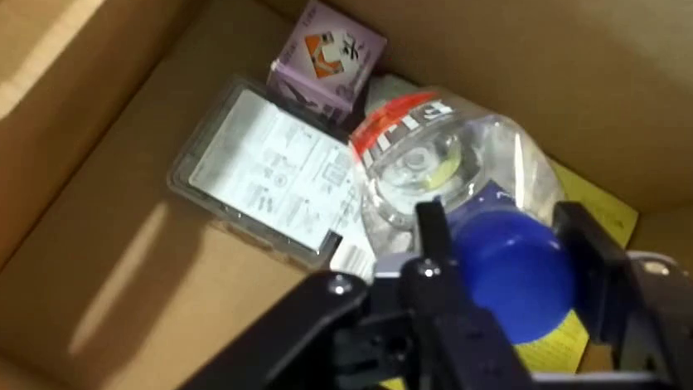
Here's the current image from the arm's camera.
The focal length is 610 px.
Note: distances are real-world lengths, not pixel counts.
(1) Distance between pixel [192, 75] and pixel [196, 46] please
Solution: 0.023 m
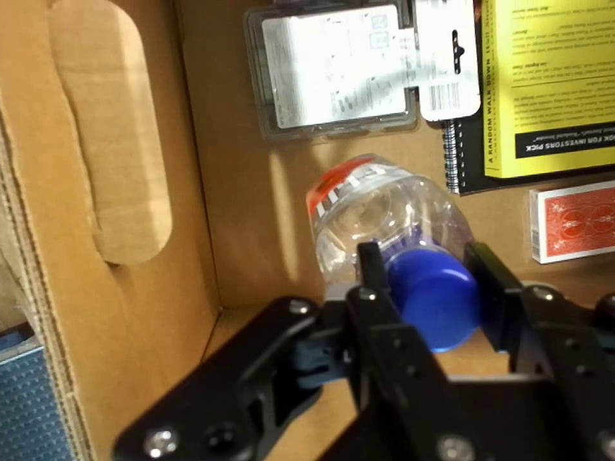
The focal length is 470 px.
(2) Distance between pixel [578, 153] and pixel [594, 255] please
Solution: 0.107 m
